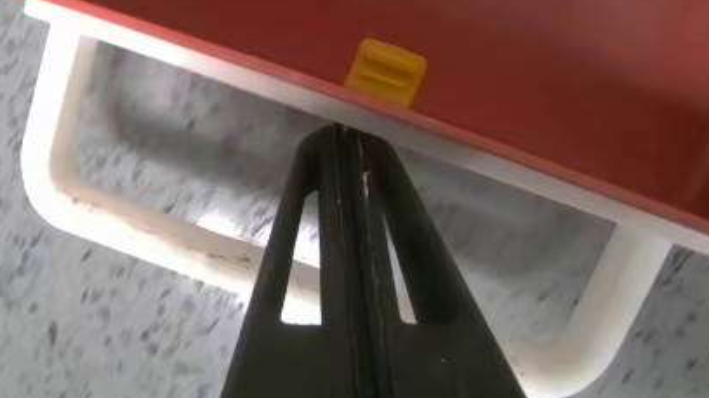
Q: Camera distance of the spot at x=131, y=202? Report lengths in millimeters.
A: Its depth is about 171 mm.
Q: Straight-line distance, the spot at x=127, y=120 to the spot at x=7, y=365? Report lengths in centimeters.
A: Just about 10.1 cm.
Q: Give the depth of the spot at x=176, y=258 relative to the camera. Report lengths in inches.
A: Around 6.5 in.
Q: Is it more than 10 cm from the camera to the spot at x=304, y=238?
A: yep
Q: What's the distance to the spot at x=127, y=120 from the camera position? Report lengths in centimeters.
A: It's 17.3 cm away.
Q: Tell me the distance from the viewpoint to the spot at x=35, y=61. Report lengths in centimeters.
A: I'd estimate 16.8 cm.
